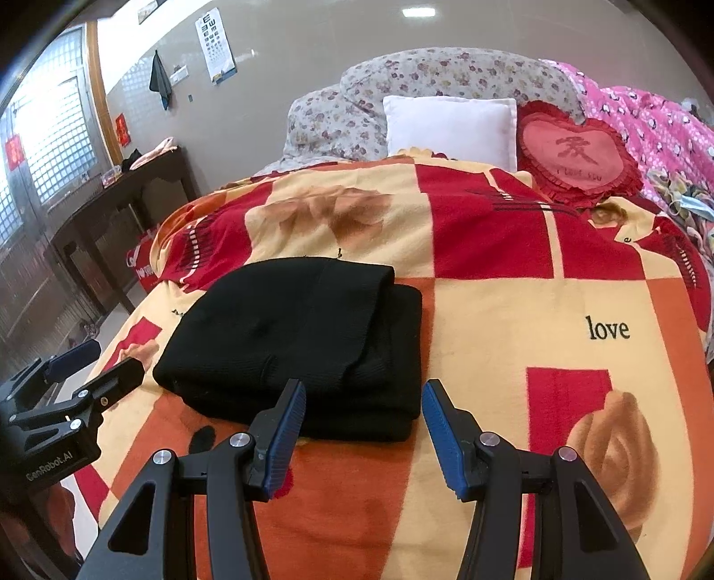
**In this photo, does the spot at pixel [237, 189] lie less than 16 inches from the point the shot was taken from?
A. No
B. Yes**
A.

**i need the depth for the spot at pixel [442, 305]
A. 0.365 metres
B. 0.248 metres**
B.

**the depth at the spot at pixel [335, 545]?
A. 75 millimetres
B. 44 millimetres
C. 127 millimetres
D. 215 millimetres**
C.

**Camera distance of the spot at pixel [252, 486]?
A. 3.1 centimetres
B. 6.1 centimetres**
B.

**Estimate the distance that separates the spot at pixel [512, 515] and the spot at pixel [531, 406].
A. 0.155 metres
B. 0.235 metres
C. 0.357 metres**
A.

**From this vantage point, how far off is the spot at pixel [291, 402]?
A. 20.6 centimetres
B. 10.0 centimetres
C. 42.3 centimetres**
B.

